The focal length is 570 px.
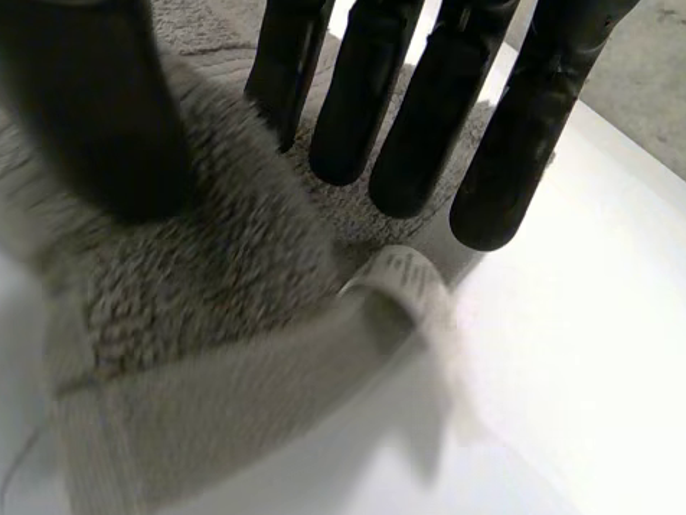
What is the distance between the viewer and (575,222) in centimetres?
28.7

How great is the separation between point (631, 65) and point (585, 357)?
48.5cm

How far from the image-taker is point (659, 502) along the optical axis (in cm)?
16.8

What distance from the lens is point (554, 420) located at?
164mm

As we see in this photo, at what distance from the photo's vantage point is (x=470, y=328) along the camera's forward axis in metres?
0.17

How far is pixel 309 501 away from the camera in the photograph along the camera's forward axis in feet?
0.35

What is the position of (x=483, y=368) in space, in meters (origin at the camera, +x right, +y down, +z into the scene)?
(0.039, 0.031, 0.161)

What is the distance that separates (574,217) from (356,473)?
0.22m

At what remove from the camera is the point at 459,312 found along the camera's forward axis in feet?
0.56

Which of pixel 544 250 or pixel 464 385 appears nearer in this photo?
pixel 464 385

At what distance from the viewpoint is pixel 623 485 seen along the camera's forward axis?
0.537 ft

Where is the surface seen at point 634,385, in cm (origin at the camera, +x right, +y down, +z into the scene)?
(10.2, 4.5, 20.5)

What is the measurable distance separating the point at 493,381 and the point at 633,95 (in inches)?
20.97

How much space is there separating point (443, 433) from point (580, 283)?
0.417 feet

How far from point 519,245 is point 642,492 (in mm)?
96

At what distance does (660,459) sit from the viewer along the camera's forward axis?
0.18m

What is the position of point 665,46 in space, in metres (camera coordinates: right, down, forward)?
(0.313, -0.205, 0.557)

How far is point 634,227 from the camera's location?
339mm

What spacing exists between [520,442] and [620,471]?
4.0cm
